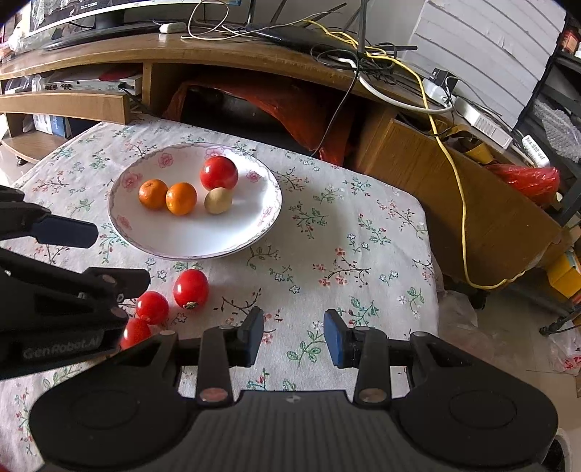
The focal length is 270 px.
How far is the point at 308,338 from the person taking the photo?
0.738ft

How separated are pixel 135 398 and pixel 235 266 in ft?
0.685

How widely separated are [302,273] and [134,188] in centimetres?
21.1

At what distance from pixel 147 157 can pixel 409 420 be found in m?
0.343

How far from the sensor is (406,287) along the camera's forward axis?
0.907 ft

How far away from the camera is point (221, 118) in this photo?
0.465m

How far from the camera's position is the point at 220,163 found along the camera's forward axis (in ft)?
0.909

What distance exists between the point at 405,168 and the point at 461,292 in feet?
1.632

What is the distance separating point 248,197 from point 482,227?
405 millimetres

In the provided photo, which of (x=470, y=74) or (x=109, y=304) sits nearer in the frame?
(x=109, y=304)

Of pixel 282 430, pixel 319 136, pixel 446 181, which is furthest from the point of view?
pixel 319 136

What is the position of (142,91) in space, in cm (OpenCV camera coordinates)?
(-27.4, -29.2, 37.1)

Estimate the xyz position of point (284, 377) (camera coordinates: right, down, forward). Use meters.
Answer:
(-0.007, 0.099, 0.200)

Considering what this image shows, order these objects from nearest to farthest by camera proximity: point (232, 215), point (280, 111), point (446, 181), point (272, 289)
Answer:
point (272, 289), point (232, 215), point (446, 181), point (280, 111)

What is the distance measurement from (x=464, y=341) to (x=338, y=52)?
0.626m

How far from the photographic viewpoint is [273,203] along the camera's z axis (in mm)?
279

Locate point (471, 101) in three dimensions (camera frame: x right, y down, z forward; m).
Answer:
(0.398, -0.338, 0.437)

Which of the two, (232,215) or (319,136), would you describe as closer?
(232,215)

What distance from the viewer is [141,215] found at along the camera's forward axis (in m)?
0.252

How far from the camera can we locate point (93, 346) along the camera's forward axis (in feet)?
0.256

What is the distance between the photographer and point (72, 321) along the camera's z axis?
65mm

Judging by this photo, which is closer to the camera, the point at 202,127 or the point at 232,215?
the point at 232,215

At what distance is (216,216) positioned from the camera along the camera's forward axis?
279 millimetres
